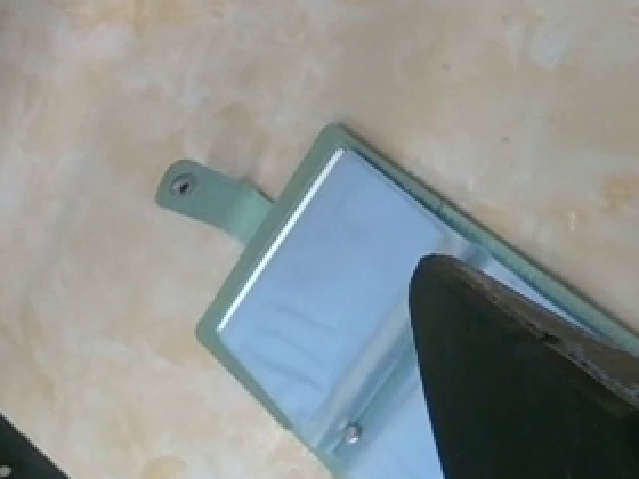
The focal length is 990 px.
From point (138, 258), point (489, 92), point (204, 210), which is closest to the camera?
point (489, 92)

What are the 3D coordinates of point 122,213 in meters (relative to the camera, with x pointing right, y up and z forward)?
(-0.090, 0.012, 0.442)

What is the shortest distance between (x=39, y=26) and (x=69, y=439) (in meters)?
0.203

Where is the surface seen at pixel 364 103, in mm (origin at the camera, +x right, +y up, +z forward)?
(16, 53, 386)

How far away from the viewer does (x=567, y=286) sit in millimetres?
343

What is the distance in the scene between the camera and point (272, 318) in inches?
15.30

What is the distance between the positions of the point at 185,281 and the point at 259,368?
5.5 cm

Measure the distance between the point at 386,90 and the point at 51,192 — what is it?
17.9 cm

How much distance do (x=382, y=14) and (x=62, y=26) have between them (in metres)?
0.176

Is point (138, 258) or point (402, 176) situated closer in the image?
point (402, 176)

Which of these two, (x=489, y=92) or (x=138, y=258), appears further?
(x=138, y=258)

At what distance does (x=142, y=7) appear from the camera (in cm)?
44.7

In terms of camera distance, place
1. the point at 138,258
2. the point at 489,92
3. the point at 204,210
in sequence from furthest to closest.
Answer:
1. the point at 138,258
2. the point at 204,210
3. the point at 489,92

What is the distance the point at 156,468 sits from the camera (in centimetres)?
41.8

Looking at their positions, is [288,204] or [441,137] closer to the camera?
[441,137]

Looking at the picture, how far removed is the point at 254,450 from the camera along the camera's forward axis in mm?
395

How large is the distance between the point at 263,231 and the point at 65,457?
14.5cm

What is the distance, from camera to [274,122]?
0.405 meters

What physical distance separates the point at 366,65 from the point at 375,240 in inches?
2.74

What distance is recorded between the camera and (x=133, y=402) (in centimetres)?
42.7

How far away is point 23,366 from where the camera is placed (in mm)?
463

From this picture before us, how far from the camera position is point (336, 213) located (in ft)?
1.245

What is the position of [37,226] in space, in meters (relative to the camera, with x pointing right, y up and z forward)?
(-0.137, 0.005, 0.468)
